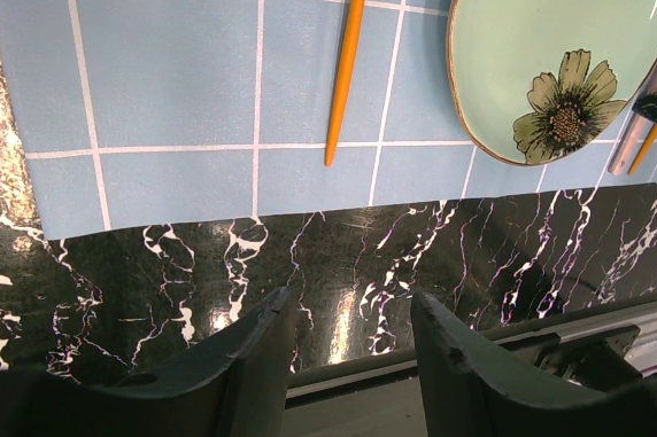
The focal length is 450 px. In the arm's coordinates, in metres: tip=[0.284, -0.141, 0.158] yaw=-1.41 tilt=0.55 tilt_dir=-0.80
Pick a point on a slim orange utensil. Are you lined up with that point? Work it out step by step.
Slim orange utensil: at (352, 34)
Where the gripper would land: (242, 152)
Error right in the picture ≈ 0.065 m
Error up in the picture ≈ 0.061 m
Picture right, in the arm's axes = (cos(yaw), sin(yaw)) = (cos(-1.41), sin(-1.41)) = (0.160, -0.987)
Picture up, in the arm's axes = (-sin(yaw), cos(yaw)) = (0.987, 0.160)
Move = error right × picture right + error up × picture up = 0.065 × (0.160, -0.987) + 0.061 × (0.987, 0.160) = (0.071, -0.054) m
Target = tip + move = (0.284, -0.141) + (0.071, -0.054) = (0.355, -0.195) m
Distance to move = √(0.071² + (-0.054)²) = 0.089 m
Lined up (within 0.02 m)? 0.089 ≥ 0.02, so no
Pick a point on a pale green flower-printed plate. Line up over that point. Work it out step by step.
Pale green flower-printed plate: at (556, 41)
Where the gripper would land: (242, 152)
Error right in the picture ≈ 0.221 m
Error up in the picture ≈ 0.050 m
Picture right, in the arm's axes = (cos(yaw), sin(yaw)) = (cos(-1.41), sin(-1.41)) = (0.160, -0.987)
Picture up, in the arm's axes = (-sin(yaw), cos(yaw)) = (0.987, 0.160)
Move = error right × picture right + error up × picture up = 0.221 × (0.160, -0.987) + 0.050 × (0.987, 0.160) = (0.085, -0.210) m
Target = tip + move = (0.284, -0.141) + (0.085, -0.210) = (0.369, -0.351) m
Distance to move = √(0.085² + (-0.210)²) = 0.227 m
Lined up before the move (within 0.02 m)? 0.227 ≥ 0.02, so no
